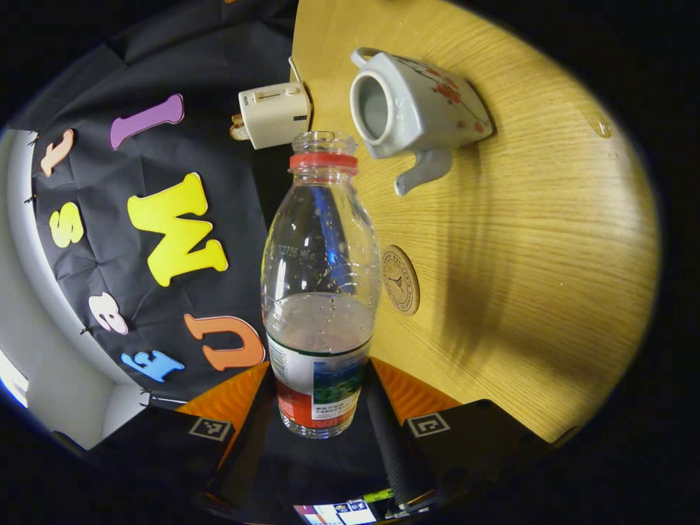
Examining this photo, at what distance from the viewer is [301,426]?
0.112m

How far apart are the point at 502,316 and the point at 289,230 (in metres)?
0.166

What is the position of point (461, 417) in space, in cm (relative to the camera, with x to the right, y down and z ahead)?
(4.7, 6.8, 6.5)

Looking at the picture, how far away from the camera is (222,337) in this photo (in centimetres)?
68.6

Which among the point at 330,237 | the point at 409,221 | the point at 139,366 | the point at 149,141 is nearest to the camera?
the point at 330,237

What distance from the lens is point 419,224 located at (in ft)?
0.765

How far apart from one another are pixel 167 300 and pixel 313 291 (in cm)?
80.3

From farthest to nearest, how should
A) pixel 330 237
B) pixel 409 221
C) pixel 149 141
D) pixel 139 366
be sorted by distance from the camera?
pixel 139 366 → pixel 149 141 → pixel 409 221 → pixel 330 237

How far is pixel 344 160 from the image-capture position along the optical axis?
9.4cm

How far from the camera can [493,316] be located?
0.518ft

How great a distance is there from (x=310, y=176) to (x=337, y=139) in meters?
0.024

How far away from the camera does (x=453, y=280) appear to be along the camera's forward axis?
0.205 meters

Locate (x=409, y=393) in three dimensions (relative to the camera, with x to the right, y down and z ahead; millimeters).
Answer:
(32, 72, 96)

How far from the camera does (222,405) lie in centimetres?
7.6

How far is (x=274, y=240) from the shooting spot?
3.81 inches

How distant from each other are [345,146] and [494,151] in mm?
103

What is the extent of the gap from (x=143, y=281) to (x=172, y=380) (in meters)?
0.535

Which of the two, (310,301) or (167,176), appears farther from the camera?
(167,176)

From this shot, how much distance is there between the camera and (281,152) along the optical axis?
60.4 cm

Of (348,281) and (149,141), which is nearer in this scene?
(348,281)

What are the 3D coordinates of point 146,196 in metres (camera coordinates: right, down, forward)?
(-0.624, -0.247, 0.494)

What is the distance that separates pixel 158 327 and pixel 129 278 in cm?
23.7

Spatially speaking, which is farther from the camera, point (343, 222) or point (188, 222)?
point (188, 222)
